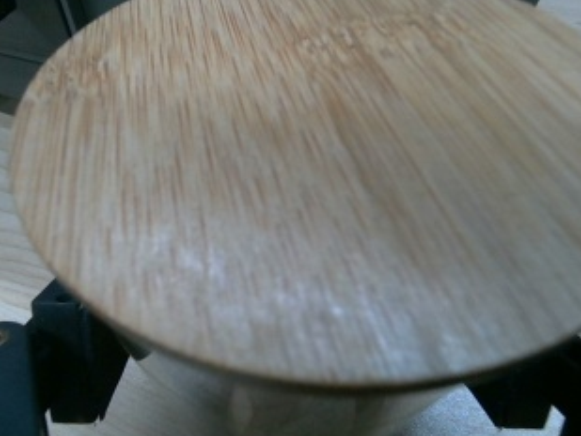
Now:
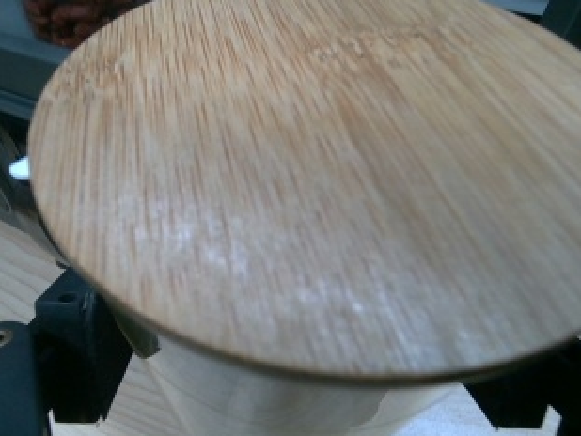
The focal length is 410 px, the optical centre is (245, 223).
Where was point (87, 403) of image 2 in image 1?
on the gripper
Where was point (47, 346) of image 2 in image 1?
on the gripper
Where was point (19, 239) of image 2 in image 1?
out of view
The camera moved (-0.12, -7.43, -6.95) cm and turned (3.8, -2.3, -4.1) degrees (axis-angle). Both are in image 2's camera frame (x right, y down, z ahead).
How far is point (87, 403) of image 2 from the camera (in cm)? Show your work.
Same point in image 1: it moves with the camera, so can't triangulate
Depth ≈ 8.2 cm
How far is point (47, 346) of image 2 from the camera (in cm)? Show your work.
Same point in image 1: it moves with the camera, so can't triangulate
Depth ≈ 7.9 cm
